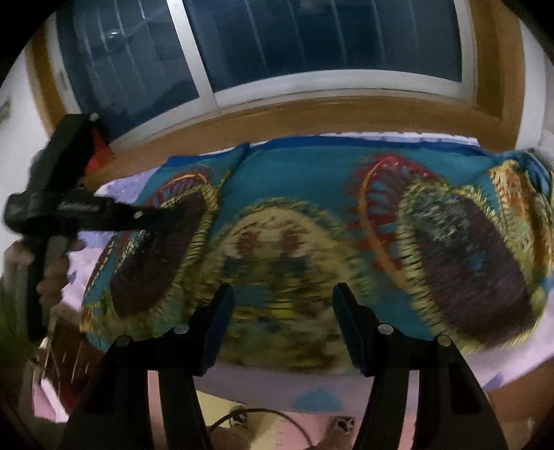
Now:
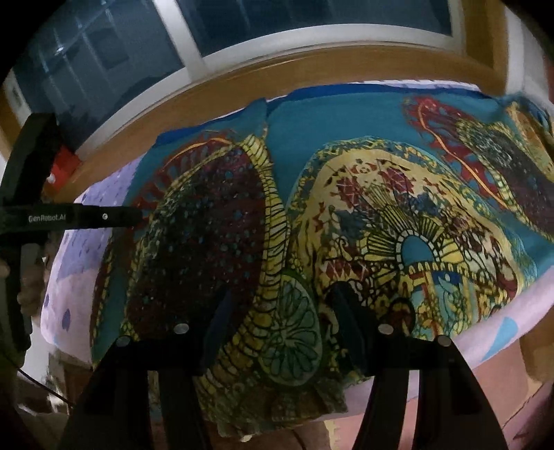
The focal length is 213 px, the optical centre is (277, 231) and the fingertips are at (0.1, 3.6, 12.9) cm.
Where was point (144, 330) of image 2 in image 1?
[115, 294]
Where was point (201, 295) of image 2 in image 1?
[146, 282]
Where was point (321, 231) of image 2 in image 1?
[213, 265]
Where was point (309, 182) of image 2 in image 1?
[229, 230]
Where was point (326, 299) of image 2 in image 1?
[193, 305]
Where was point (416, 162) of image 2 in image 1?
[321, 225]
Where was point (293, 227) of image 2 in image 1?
[202, 258]
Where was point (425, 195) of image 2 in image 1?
[302, 258]
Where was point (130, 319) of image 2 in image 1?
[110, 287]
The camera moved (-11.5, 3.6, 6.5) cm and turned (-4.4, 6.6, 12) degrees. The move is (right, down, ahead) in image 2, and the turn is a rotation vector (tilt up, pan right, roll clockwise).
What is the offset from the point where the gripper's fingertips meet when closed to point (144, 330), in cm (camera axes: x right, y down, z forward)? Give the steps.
In image 1: (115, 294)
Lens distortion: too large to triangulate
Estimated depth: about 13.7 cm
Right of the camera: about -11.1 cm
Down from the camera: about 8.2 cm
Offset = (right, down, depth) - fingertips = (-11.1, 8.2, 13.7) - (0.1, 3.6, 12.9) = (-11.2, 4.6, 0.8) cm
Between the fingers? no
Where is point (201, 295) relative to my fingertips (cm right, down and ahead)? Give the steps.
In image 1: (146, 282)
Lens distortion: too large to triangulate
Estimated depth: about 14.3 cm
Right of the camera: about -5.5 cm
Down from the camera: about 4.7 cm
Offset = (right, down, depth) - fingertips = (-5.5, 4.7, 14.3) - (0.1, 3.6, 12.9) = (-5.6, 1.1, 1.4) cm
Between the fingers? no
